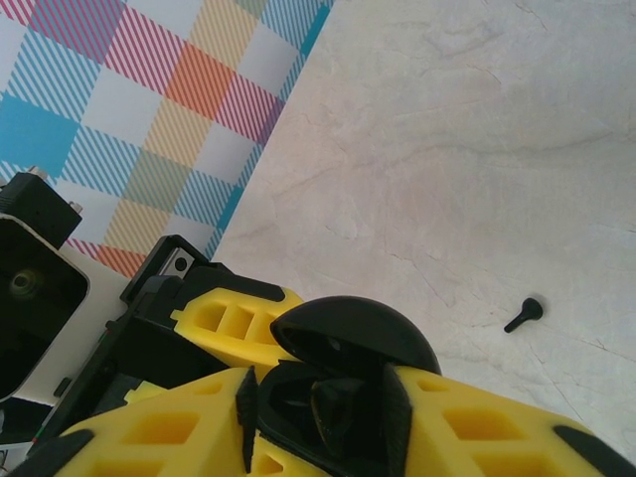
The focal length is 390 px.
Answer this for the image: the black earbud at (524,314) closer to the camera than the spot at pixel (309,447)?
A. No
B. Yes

A

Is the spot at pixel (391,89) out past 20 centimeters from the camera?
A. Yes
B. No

A

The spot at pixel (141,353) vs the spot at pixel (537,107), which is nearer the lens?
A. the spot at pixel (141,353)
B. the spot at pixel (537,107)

A

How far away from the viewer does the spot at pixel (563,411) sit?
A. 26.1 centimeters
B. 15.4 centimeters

A

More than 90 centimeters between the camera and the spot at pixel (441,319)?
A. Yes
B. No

B

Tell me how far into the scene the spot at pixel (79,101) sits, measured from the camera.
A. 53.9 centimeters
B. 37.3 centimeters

A

